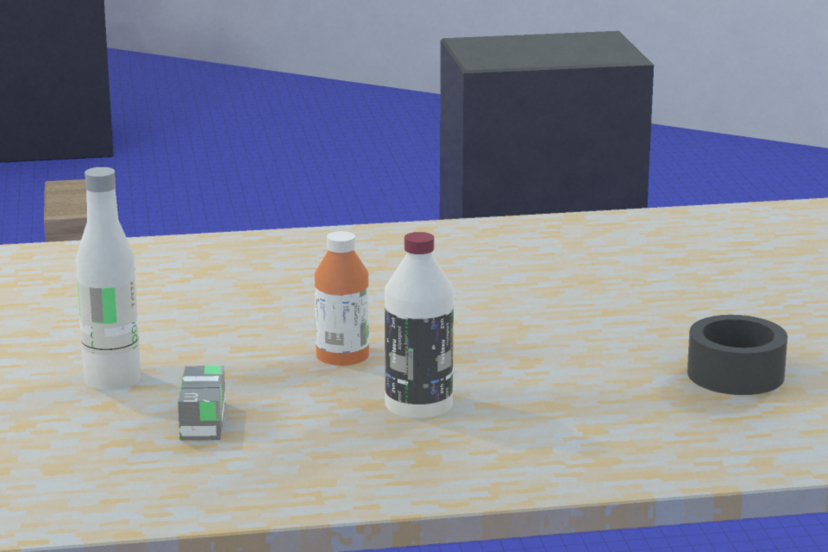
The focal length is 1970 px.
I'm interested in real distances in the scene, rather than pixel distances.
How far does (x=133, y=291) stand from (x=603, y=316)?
0.548 m

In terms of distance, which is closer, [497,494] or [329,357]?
[497,494]

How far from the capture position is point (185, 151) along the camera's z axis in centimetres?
491.6

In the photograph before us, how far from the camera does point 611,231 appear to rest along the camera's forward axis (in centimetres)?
251.4

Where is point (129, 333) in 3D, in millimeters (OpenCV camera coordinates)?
(-296, 60, 2060)

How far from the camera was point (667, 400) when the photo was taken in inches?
80.60

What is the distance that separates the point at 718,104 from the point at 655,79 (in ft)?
0.581

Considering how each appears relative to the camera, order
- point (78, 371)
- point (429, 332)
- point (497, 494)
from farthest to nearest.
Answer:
point (78, 371) → point (429, 332) → point (497, 494)

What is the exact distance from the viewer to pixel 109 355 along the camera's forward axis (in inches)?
80.99

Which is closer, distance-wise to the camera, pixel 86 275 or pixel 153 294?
pixel 86 275

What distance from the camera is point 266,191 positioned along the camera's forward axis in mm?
4638

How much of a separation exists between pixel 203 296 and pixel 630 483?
2.136ft

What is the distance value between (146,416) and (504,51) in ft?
4.825

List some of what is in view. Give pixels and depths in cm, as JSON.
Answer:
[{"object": "bottle", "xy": [418, 333], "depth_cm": 197.4}, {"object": "box", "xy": [202, 403], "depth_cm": 194.6}]

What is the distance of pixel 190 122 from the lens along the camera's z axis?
16.878ft

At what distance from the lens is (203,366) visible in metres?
2.021

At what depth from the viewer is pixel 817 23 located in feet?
15.904

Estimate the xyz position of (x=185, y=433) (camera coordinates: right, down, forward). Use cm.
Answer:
(-22.6, 15.6, 195.8)
